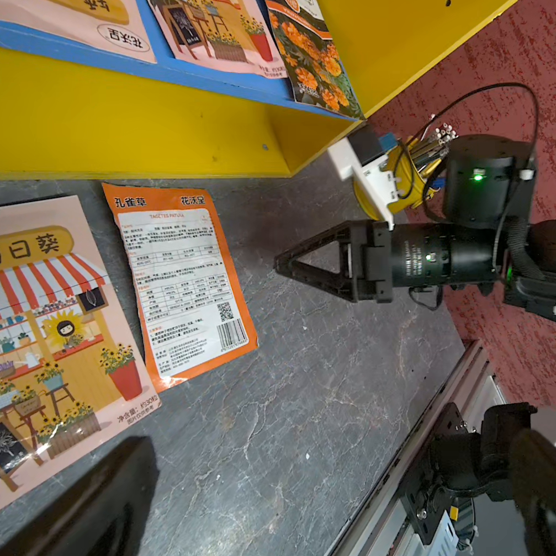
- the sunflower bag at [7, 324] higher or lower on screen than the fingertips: Higher.
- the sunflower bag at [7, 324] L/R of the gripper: Left.
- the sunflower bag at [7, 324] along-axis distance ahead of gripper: 13.5cm.
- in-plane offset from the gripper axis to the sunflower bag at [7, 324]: Left: 21.6cm, down: 7.1cm.
